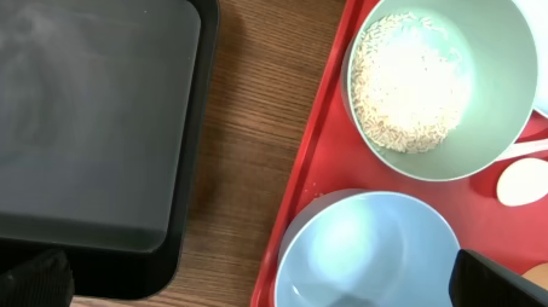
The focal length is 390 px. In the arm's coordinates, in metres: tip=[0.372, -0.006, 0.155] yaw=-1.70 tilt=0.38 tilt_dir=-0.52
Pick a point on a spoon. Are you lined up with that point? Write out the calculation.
Spoon: pixel (534, 175)
Where the gripper would land: (225, 154)
Offset right in the picture ≈ 0.225 m
Offset up in the picture ≈ -0.019 m
Picture right, in the arm's axes = (cos(yaw), sin(yaw)) = (cos(-1.70), sin(-1.70)) = (-0.129, -0.992)
Picture up, in the arm's axes = (-sin(yaw), cos(yaw)) = (0.992, -0.129)
Move = offset right × picture right + offset up × picture up = 0.225 × (-0.129, -0.992) + (-0.019) × (0.992, -0.129) = (-0.048, -0.221) m
Goal = tip + move = (0.372, -0.006) + (-0.048, -0.221) = (0.324, -0.227) m
Distance to move = √((-0.048)² + (-0.221)²) = 0.226 m
Lined up (within 0.02 m)? 0.226 ≥ 0.02, so no
